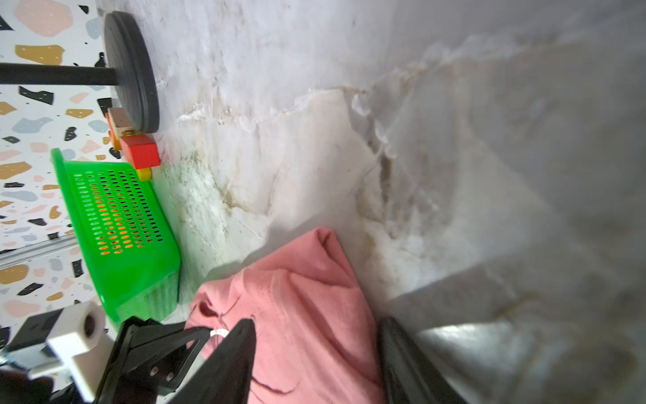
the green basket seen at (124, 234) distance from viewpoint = 314 millimeters
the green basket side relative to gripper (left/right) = left
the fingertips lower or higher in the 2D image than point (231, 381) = higher
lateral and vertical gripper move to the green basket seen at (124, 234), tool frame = left 271 millimeters; down 92 millimeters
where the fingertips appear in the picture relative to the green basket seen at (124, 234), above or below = below
